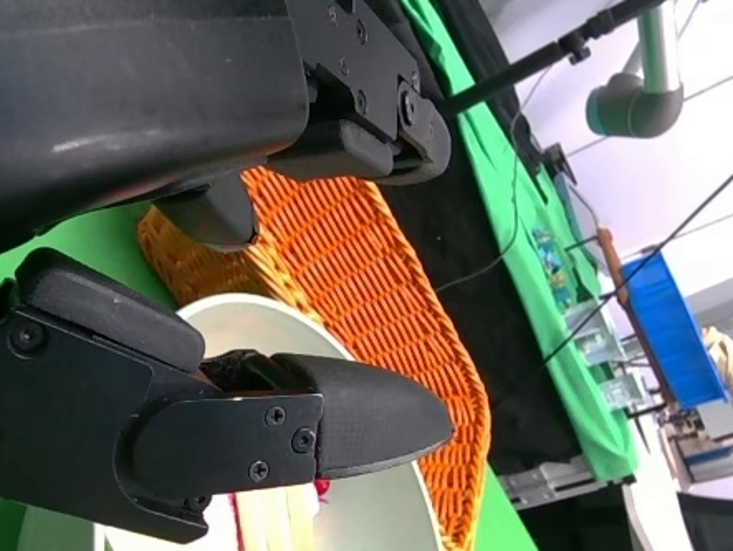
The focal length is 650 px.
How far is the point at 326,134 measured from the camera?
0.368 feet

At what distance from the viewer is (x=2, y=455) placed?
68 millimetres

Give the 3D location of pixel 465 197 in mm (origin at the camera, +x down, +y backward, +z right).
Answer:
(-106, -917, 135)

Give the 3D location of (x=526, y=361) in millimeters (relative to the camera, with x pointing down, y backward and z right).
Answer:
(132, -1002, 243)

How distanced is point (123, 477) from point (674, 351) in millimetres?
1124

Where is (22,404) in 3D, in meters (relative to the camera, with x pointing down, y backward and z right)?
(0.014, -0.069, -0.038)

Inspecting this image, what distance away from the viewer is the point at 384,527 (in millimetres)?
317

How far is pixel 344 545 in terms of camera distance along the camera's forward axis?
318 millimetres

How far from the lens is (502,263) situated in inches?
37.18

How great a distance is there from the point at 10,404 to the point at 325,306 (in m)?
0.402

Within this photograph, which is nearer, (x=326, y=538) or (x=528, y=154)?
(x=326, y=538)

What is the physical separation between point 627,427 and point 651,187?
107.0cm

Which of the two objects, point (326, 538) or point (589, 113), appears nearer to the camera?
point (326, 538)

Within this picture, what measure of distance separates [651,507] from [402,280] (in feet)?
3.425

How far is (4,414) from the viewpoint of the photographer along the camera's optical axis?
0.223 feet

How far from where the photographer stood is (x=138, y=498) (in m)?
0.080

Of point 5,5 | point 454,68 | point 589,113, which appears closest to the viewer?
point 5,5

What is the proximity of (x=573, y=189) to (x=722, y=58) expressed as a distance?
534 millimetres

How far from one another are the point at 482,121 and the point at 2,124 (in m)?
0.949

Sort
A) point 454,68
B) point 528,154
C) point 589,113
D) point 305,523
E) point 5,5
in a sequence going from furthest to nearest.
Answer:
1. point 589,113
2. point 528,154
3. point 454,68
4. point 305,523
5. point 5,5

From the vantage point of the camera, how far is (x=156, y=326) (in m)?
0.081

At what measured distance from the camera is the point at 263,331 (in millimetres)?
247

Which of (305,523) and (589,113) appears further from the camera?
(589,113)
